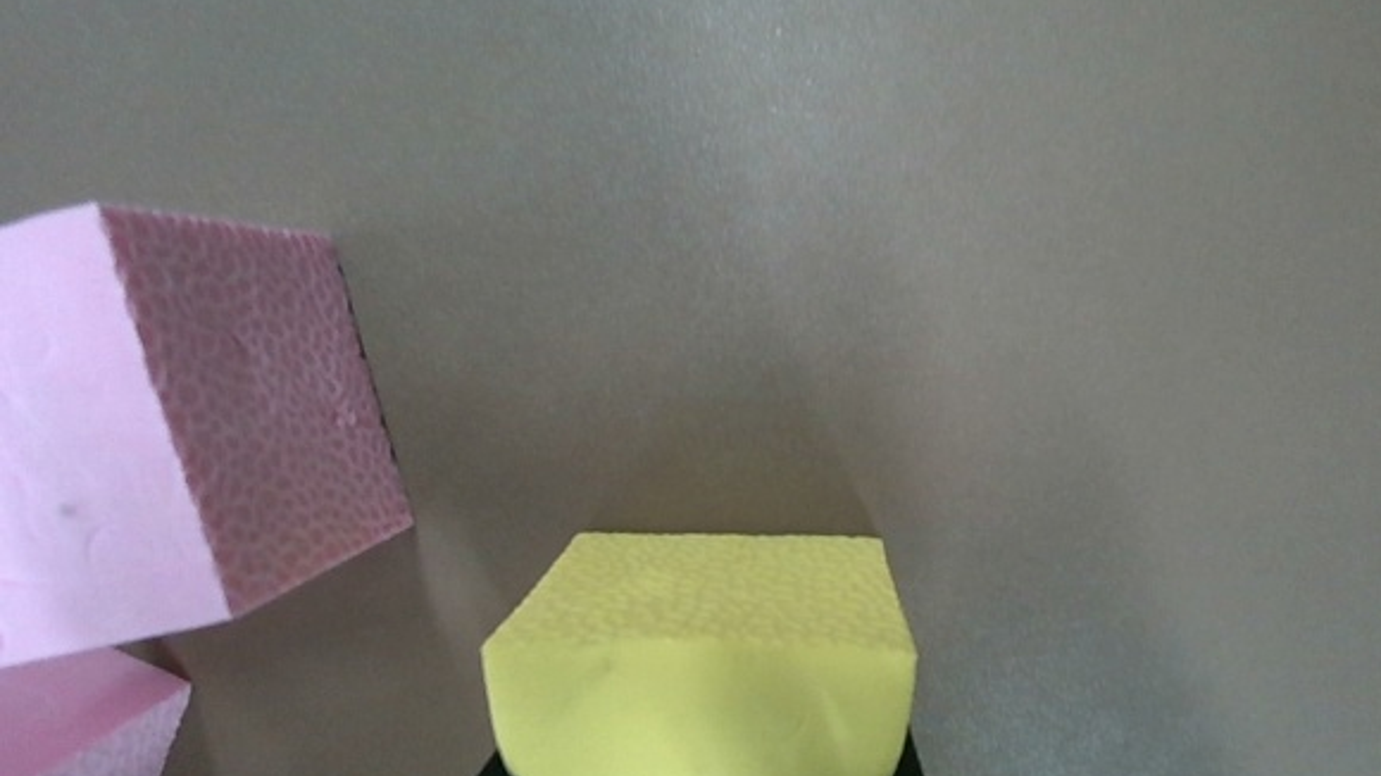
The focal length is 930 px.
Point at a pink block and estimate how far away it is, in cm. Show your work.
Location: (198, 462)
Opposite edges: (126, 211), (212, 621)
Size in the image = sqrt((212 - 126)^2 + (621 - 211)^2) = 419 px
Real size ≈ 5.8 cm
Distance from the camera = focal length * real size / size in the image = 930 * 5.8 / 419 = 12.9 cm
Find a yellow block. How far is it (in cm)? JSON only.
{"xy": [701, 691], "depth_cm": 12.2}
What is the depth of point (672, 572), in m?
0.15
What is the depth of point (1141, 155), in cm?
17.0
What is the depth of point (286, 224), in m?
0.18
